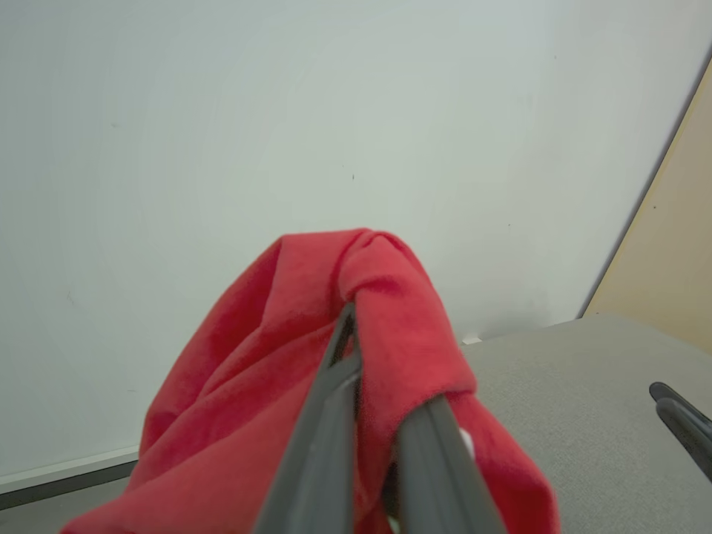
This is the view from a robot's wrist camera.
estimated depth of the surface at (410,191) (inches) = 29.9
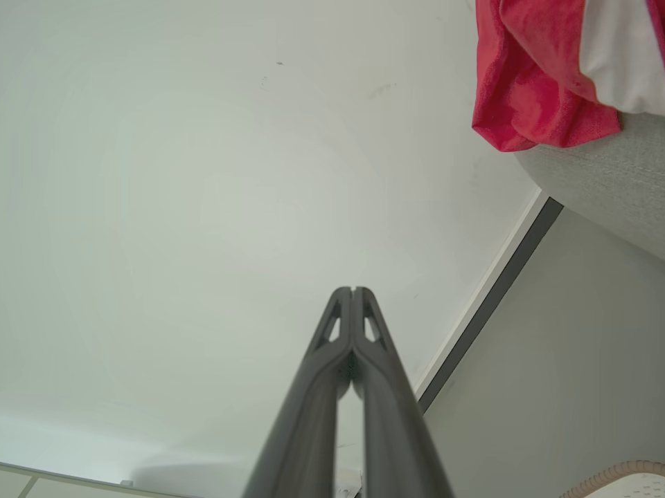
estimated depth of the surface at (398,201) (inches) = 25.7
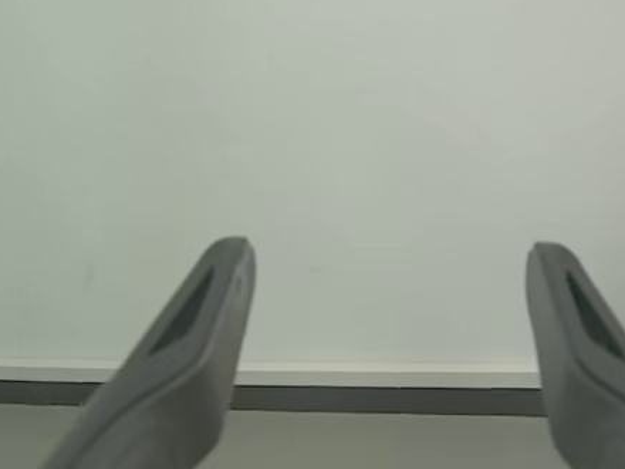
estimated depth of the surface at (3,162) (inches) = 32.2
